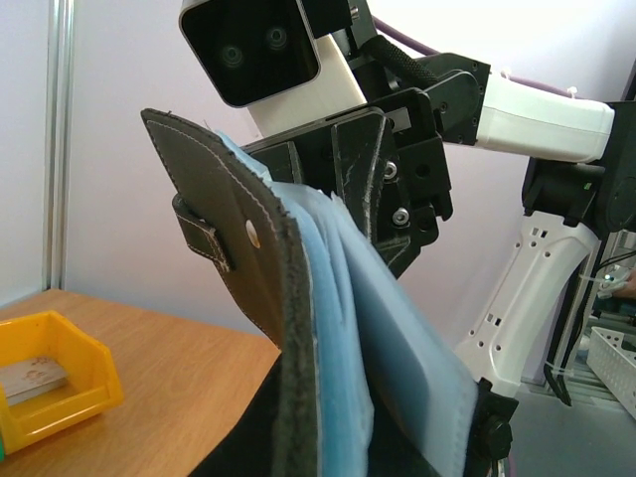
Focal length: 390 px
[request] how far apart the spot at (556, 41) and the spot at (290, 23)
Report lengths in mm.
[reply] 658 millimetres
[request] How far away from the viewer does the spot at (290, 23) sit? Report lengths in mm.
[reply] 138 millimetres
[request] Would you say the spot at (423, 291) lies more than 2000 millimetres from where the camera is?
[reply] no
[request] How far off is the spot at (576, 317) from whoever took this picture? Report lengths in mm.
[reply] 681 millimetres
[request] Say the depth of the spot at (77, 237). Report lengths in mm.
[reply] 794 millimetres
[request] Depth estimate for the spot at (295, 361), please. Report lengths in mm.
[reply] 66 millimetres
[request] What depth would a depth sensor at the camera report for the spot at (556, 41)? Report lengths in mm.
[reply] 612 millimetres
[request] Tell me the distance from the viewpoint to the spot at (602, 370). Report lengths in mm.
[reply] 770 millimetres
